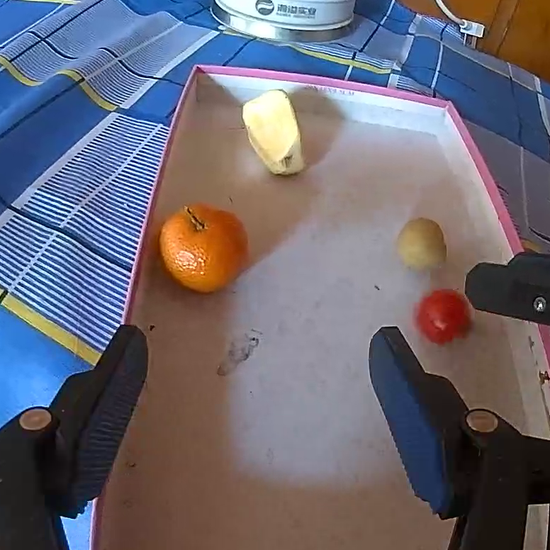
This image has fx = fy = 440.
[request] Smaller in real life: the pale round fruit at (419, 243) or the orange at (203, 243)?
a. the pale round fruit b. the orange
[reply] a
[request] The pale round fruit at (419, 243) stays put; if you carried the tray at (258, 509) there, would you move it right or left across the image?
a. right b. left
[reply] a
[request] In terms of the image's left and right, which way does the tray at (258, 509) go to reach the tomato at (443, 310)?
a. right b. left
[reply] a
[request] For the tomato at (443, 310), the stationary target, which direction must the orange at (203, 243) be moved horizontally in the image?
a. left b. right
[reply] b
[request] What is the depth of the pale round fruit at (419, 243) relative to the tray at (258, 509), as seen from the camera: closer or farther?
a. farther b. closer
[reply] a
